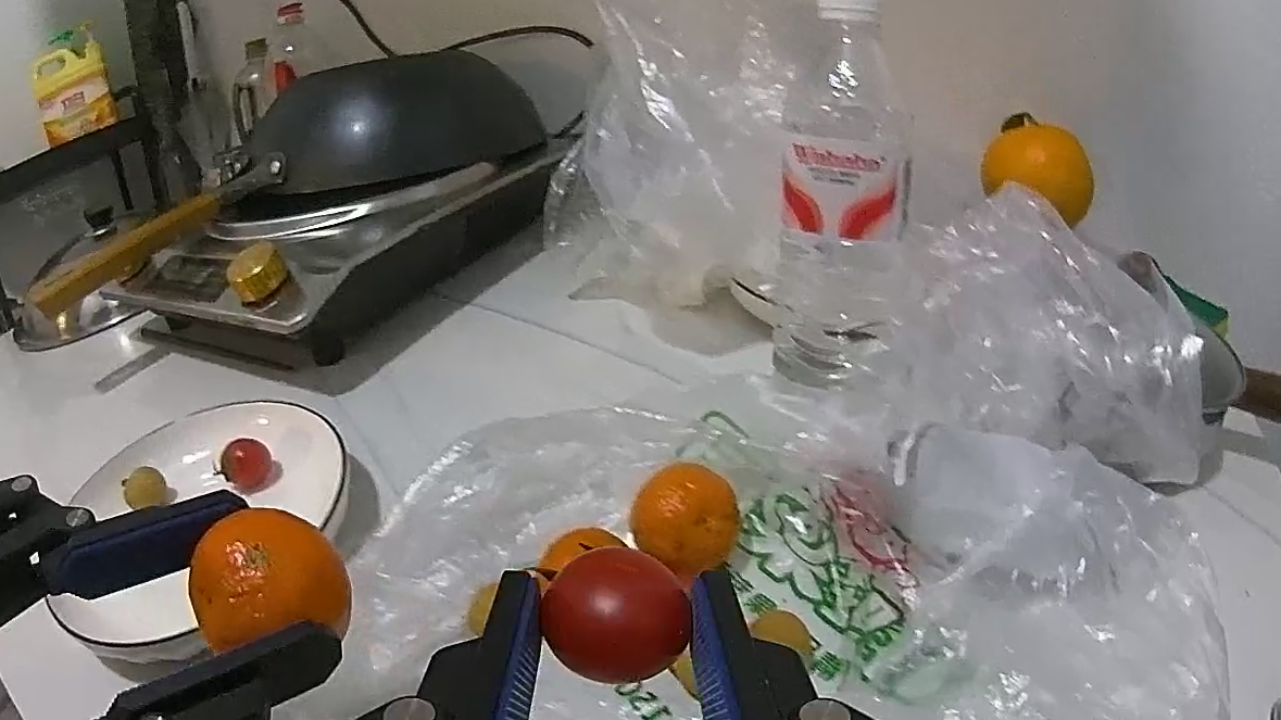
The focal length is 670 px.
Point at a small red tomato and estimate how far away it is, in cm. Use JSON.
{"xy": [613, 616], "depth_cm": 11.2}
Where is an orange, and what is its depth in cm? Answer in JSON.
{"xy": [263, 572], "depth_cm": 13.3}
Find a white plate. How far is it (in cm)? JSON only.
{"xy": [148, 621], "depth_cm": 24.2}
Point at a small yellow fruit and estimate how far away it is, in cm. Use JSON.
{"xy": [1035, 155], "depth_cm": 40.0}
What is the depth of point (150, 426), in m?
0.394
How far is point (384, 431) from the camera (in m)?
0.372
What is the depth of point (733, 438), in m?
0.289
